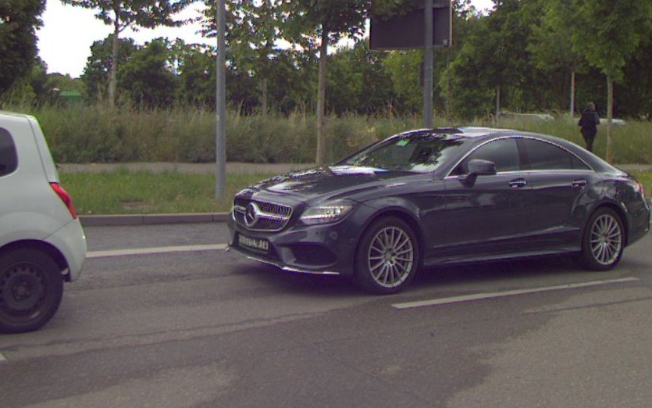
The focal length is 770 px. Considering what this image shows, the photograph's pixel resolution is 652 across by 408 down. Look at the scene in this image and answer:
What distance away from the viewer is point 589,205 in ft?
27.6

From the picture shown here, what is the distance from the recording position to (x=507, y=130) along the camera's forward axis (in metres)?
24.7

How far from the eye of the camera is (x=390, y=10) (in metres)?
14.0

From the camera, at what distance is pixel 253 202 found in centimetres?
691

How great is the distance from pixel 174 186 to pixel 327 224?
19.5ft

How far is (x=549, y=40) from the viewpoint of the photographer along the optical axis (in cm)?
2754

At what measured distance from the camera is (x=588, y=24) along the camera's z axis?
17.9 m

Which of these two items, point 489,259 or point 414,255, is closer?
point 414,255

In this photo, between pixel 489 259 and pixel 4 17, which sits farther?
pixel 4 17

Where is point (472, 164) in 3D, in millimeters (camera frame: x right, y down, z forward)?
(1320, -360, 7265)

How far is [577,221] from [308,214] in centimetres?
302

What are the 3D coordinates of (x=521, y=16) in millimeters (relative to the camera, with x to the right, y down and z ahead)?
(7694, -7149, 31064)

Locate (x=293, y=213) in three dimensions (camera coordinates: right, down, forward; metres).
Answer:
(-0.30, 0.08, 6.72)

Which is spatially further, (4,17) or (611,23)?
(4,17)

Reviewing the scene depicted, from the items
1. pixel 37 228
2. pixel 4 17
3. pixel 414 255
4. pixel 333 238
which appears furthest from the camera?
pixel 4 17

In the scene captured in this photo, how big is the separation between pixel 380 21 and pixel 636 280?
26.3 feet

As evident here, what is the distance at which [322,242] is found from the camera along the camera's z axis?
21.3ft

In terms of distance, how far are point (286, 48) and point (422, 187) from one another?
18.1 metres

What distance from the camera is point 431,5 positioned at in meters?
13.6

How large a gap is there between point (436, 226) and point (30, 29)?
1934 centimetres

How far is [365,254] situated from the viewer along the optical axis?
6733 mm

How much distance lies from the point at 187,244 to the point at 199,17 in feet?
54.0

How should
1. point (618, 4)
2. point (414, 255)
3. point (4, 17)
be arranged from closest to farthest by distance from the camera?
point (414, 255), point (618, 4), point (4, 17)
